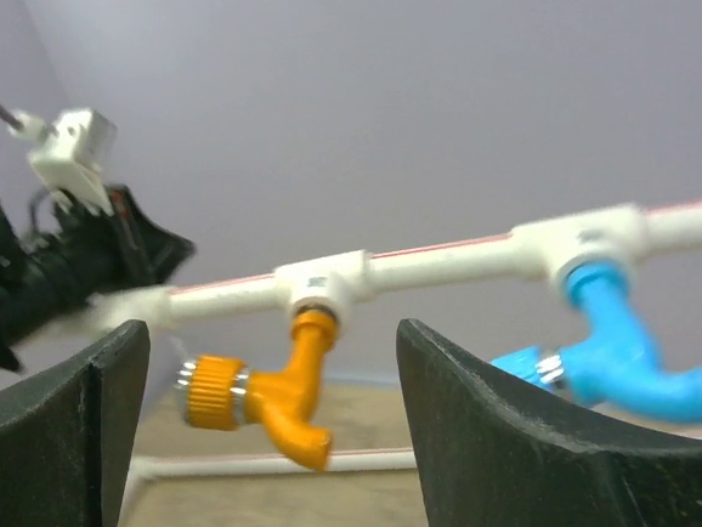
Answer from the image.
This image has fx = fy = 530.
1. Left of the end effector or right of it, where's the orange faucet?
In the photo, the orange faucet is found to the left of the gripper.
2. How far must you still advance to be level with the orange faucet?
The forward offset of the orange faucet from the gripper's fingertips along the approach axis is 34 millimetres.
